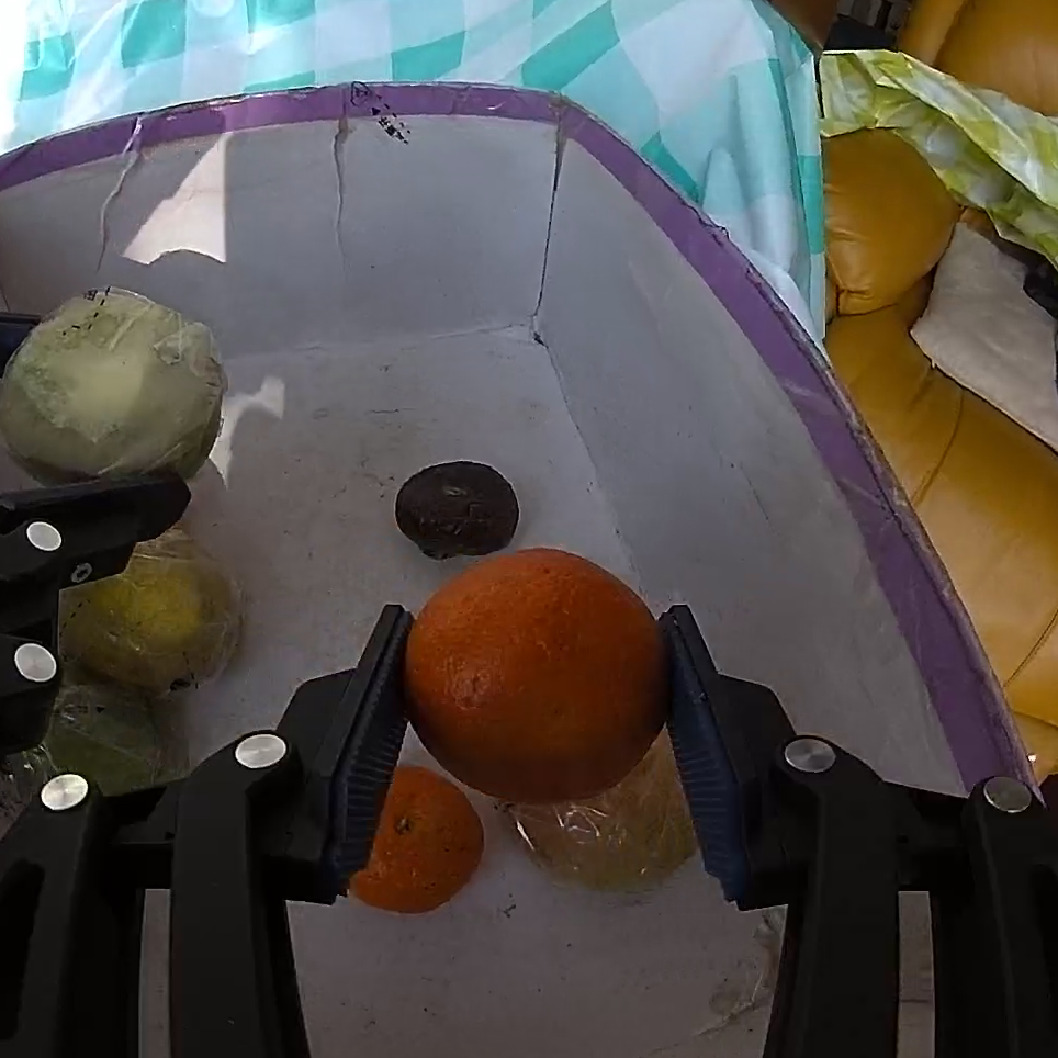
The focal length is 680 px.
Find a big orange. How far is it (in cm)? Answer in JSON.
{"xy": [536, 688], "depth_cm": 9.6}
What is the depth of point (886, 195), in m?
0.717
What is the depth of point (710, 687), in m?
0.091
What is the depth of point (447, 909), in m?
0.158
